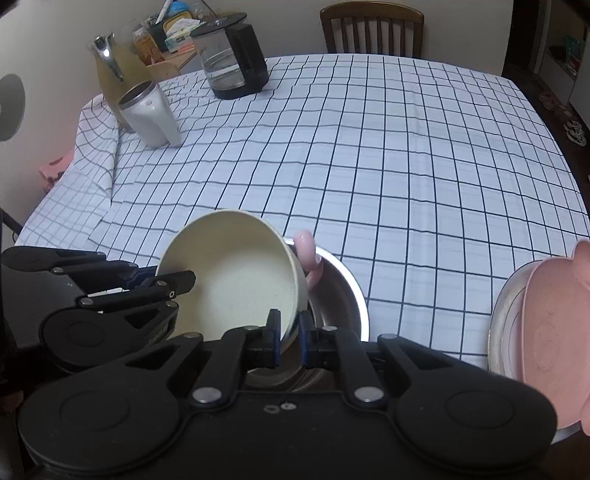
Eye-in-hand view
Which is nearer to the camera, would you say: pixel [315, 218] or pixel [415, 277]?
It looks like pixel [415, 277] is nearer.

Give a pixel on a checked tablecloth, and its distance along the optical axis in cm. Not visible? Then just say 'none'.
[405, 155], 37.3 cm

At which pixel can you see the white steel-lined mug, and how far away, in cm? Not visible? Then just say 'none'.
[149, 115], 41.5 cm

